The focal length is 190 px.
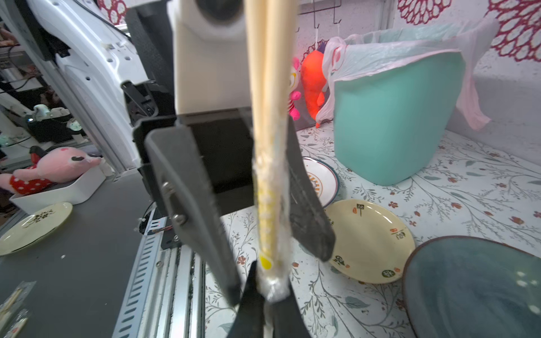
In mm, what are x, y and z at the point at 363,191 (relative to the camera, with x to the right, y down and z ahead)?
(211, 54, 421)

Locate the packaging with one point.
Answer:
(272, 234)

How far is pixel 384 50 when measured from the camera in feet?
0.928

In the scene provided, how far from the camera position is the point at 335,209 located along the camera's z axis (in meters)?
0.381

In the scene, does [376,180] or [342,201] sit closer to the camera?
[342,201]

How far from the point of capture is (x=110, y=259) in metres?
0.391

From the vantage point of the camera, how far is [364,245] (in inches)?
12.76

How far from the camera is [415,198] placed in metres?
0.386

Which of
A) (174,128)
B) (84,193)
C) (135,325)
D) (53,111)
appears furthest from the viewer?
(53,111)

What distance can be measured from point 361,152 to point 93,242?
25.13 inches

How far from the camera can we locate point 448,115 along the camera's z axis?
1.186ft

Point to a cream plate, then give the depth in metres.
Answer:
[368, 240], 0.330 metres

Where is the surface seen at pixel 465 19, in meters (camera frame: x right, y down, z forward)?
(0.505, -0.349, 0.482)

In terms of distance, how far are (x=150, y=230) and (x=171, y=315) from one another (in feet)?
0.650

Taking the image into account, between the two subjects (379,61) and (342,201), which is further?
(342,201)

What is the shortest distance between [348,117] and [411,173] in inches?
7.34

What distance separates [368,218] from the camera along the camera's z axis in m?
0.362

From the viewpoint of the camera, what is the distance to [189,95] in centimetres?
11.0

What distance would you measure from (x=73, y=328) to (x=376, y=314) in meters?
0.458
